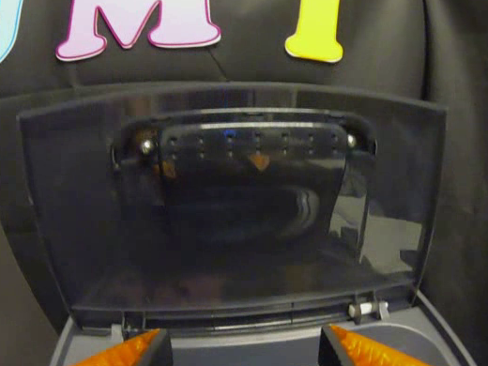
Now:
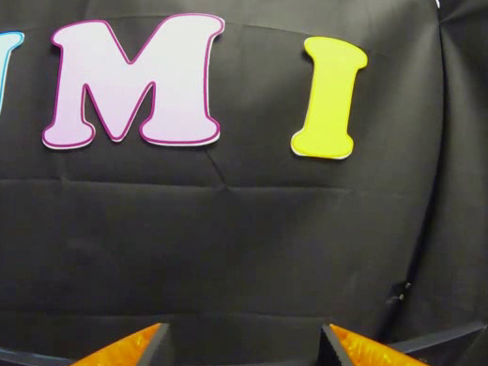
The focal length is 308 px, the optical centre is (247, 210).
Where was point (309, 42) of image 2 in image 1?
out of view
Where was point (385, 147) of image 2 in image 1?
[373, 55]
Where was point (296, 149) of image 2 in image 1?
[290, 51]
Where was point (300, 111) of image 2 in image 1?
[292, 20]
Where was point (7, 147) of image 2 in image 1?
[21, 67]
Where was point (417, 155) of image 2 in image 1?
[403, 65]
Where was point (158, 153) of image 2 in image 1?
[164, 55]
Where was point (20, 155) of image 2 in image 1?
[33, 72]
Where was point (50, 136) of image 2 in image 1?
[63, 50]
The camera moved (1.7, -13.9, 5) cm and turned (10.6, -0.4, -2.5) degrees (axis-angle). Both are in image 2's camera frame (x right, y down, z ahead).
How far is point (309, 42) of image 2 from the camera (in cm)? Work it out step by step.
Match in image 1: out of view, so can't triangulate
Depth ≈ 55.2 cm
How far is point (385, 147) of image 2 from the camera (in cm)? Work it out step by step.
Match in image 1: (373, 55)
Lens distortion: too large to triangulate
Depth ≈ 64.9 cm
